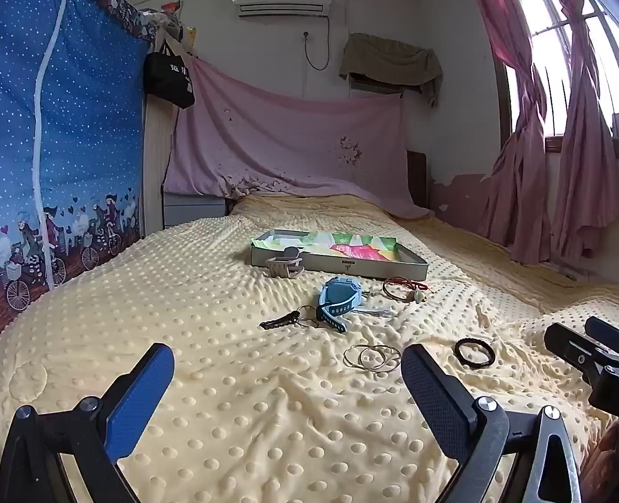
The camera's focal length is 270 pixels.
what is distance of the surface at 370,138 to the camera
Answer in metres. 1.939 m or so.
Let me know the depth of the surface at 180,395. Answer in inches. Approximately 7.5 in.
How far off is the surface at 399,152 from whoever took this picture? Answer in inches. Roughly 77.0 in from the viewpoint.
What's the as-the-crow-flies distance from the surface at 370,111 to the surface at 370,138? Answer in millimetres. About 237 mm apart.
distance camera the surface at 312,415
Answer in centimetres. About 19.0 cm from the camera.
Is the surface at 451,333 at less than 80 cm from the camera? yep
